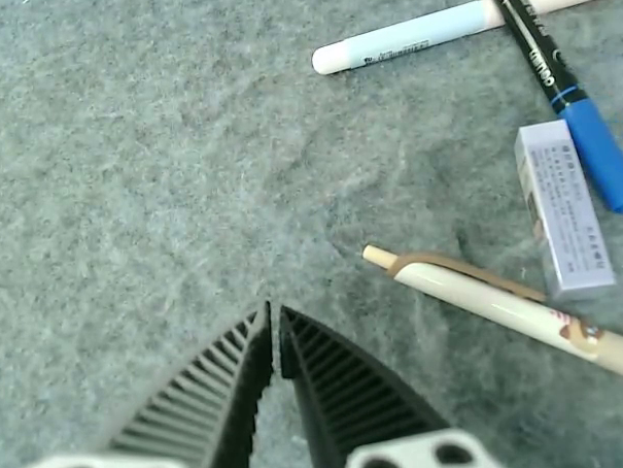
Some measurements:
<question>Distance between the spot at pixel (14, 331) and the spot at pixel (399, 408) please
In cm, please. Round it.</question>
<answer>~18 centimetres.</answer>
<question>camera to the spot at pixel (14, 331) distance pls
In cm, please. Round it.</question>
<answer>~20 centimetres.</answer>
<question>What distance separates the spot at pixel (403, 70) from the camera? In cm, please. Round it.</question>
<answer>~19 centimetres.</answer>
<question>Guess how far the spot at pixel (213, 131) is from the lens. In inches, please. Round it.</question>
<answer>~8 inches.</answer>
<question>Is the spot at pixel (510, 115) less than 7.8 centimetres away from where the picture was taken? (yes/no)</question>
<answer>No.</answer>
